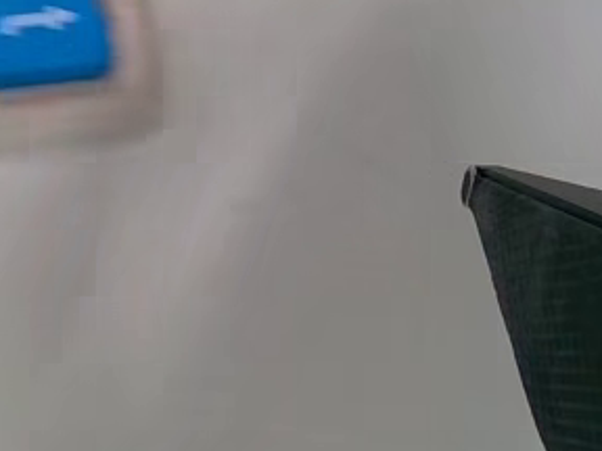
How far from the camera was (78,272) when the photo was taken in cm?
17.2

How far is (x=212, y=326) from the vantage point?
17.0 cm

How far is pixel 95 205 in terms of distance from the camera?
182 millimetres

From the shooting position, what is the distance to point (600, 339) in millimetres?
82

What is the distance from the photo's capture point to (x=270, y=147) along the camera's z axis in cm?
19.5

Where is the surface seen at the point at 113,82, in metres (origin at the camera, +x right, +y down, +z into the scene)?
(-0.046, -0.035, 0.198)

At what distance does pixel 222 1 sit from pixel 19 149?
6.8 centimetres

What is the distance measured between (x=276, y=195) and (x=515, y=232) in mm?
95

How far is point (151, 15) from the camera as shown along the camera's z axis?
209 millimetres

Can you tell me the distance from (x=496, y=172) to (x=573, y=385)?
2.8 centimetres

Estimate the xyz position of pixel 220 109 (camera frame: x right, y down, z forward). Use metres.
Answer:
(-0.019, -0.028, 0.199)

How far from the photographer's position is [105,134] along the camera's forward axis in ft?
0.627

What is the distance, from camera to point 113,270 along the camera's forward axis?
0.570ft

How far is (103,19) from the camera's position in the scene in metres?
0.205

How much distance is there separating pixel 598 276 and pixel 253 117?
0.126 m

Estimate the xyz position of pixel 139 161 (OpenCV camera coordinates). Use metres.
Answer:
(-0.037, -0.015, 0.189)

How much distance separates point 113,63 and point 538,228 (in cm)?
13.5
